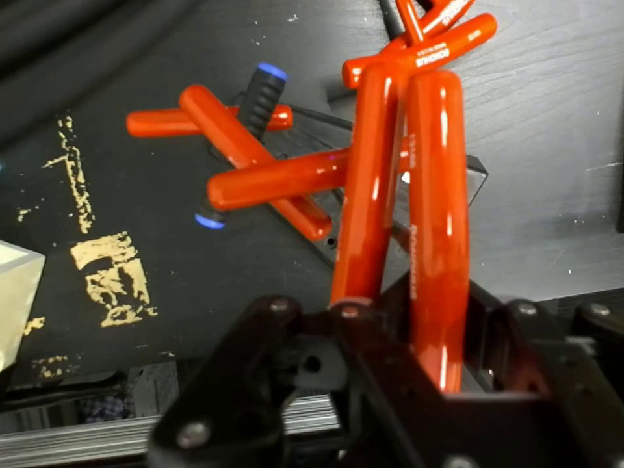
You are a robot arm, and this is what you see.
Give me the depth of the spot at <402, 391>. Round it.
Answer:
3 in.
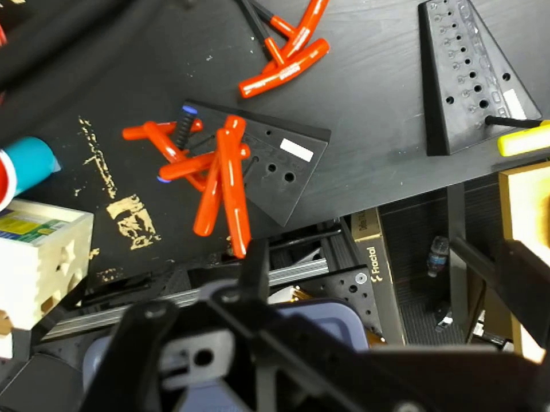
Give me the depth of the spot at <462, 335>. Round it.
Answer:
60 in.
